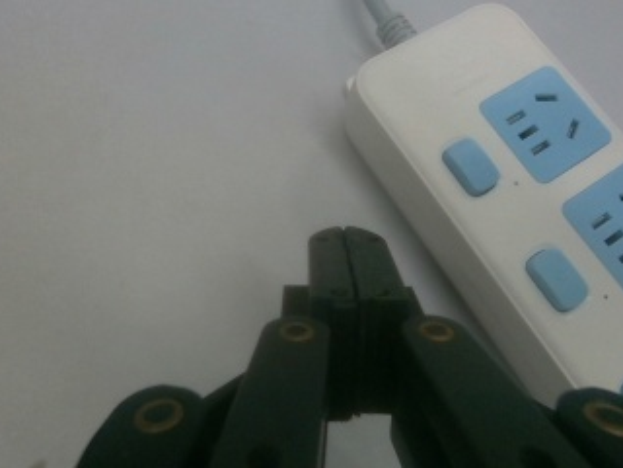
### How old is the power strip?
Can't tell from the photo.

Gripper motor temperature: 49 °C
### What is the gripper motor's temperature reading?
The gripper motor's temperature reads 49 °C.

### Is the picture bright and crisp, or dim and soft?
It is rather dim and a bit soft.

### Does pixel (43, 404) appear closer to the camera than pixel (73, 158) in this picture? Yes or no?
Yes

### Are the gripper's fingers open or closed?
Closed, tips together.

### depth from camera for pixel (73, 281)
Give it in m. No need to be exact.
0.14

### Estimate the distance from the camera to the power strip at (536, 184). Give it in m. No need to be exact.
0.13

